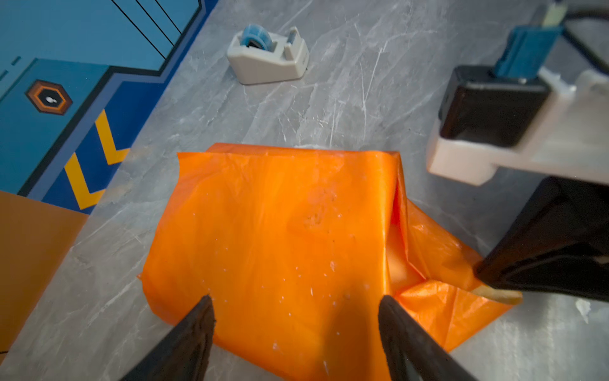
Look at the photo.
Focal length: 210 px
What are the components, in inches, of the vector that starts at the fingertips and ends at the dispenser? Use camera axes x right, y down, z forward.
-1.7, -8.7, 8.3
